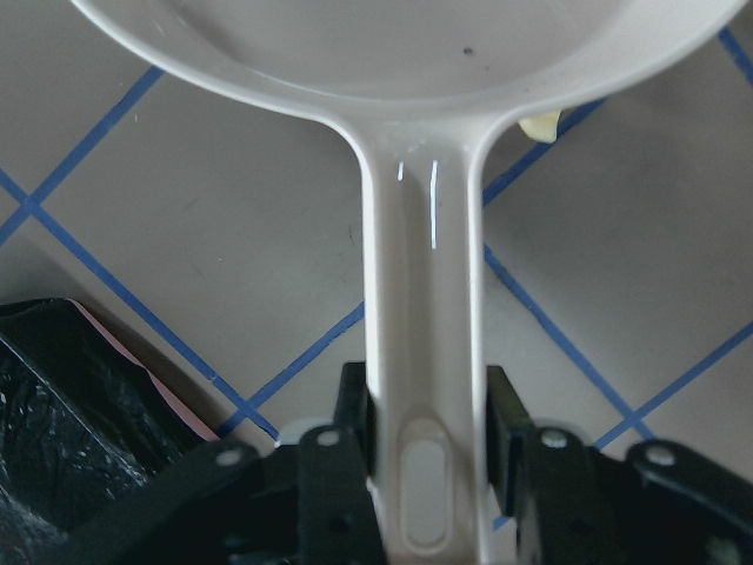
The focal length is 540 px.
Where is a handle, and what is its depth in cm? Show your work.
Pixel: (421, 175)
Opposite edges: (367, 347), (481, 340)
Size in pixels = √((481 − 367)² + (347 − 340)²) = 114 px
Actual size ≈ 2.9 cm
Depth = focal length × actual size / size in pixels = 540 × 2.9 / 114 = 13.7 cm
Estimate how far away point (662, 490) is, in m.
0.098
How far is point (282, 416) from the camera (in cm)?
45.3
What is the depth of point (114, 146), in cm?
41.8
